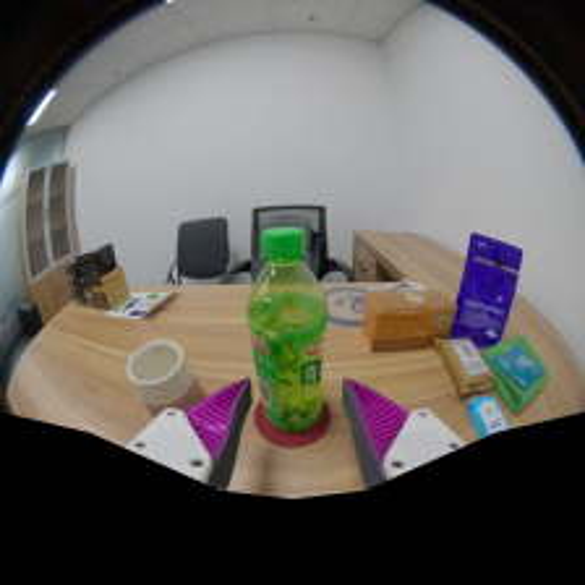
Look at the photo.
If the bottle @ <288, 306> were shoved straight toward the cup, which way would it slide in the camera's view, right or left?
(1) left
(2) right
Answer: 1
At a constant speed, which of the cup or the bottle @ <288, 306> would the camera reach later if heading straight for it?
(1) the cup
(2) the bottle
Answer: 1
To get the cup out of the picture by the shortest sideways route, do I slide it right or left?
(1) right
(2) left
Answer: 2
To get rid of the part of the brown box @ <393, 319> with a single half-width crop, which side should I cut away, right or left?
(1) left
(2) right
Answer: 2
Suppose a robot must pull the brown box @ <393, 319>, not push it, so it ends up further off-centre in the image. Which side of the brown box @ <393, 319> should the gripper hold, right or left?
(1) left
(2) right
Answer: 2
